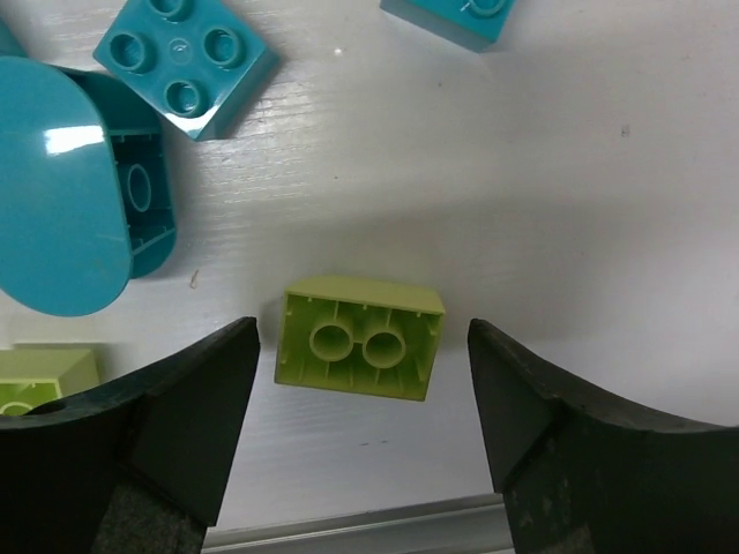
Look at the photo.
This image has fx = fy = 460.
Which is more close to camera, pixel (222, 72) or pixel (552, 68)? pixel (222, 72)
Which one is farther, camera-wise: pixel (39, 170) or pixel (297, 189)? pixel (297, 189)
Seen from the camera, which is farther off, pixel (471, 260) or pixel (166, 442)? pixel (471, 260)
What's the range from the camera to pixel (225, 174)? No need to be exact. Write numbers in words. five inches
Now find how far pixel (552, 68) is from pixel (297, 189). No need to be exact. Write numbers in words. three inches
